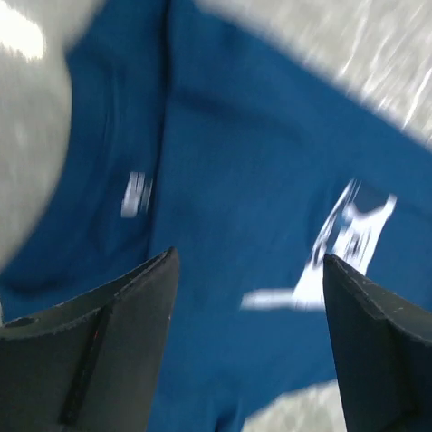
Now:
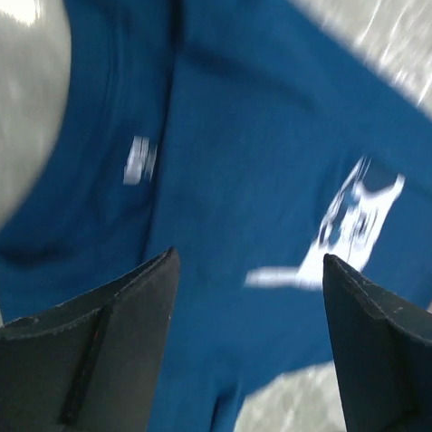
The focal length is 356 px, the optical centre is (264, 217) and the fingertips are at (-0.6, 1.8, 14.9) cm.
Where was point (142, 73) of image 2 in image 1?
[137, 115]
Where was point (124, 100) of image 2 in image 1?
[121, 140]
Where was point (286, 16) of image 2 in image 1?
[269, 59]
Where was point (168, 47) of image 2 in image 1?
[160, 92]
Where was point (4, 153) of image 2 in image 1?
[12, 194]
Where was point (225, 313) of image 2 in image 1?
[223, 335]
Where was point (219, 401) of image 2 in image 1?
[219, 424]
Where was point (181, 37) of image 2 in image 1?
[171, 82]
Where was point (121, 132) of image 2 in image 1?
[120, 165]
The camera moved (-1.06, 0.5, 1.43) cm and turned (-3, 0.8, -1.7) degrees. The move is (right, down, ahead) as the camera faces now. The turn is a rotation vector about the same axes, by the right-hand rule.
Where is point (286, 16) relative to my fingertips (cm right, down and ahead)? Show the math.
Same point in image 1: (269, 59)
Lens distortion: small
Corrected for the turn = (269, 59) rotated by (3, -0.8, 1.7) degrees = (269, 36)
Parallax in y = 36 − 16 = 20 px
Pixels from centre = 36 − 217 = -181 px
Depth = (focal length × move down − pixels from centre × move ahead) / parallax = (356 × 0.5 − (-181) × 1.43) / 20 = (178 − (-258.83)) / 20 = 436.83 / 20 = 21.8 cm
Right of the camera = (x − centre x) × depth / focal length = (286 − 264) × 21.8 / 356 = 1.3 cm
Down from the camera = (y − centre y) × depth / focal length = (16 − 217) × 21.8 / 356 = -12.3 cm
Offset = (right, down, depth) − fingertips = (1.3, -12.3, 21.8) − (-0.6, 1.8, 14.9) = (1.9, -14.1, 6.9) cm
Is that point where the fingertips would close? no
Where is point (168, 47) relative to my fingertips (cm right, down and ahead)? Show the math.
Same point in image 1: (160, 92)
Lens distortion: small
Corrected for the turn = (160, 92) rotated by (3, -0.8, 1.7) degrees = (157, 67)
Parallax in y = 67 − 47 = 20 px
Pixels from centre = 67 − 217 = -150 px
Depth = (focal length × move down − pixels from centre × move ahead) / parallax = (356 × 0.5 − (-150) × 1.43) / 20 = (178 − (-214.5)) / 20 = 392.5 / 20 = 19.6 cm
Right of the camera ≈ -5.4 cm
Down from the camera ≈ -9.5 cm
Offset = (right, down, depth) − fingertips = (-5.4, -9.5, 19.6) − (-0.6, 1.8, 14.9) = (-4.8, -11.3, 4.7) cm
Is that point where the fingertips would close? no
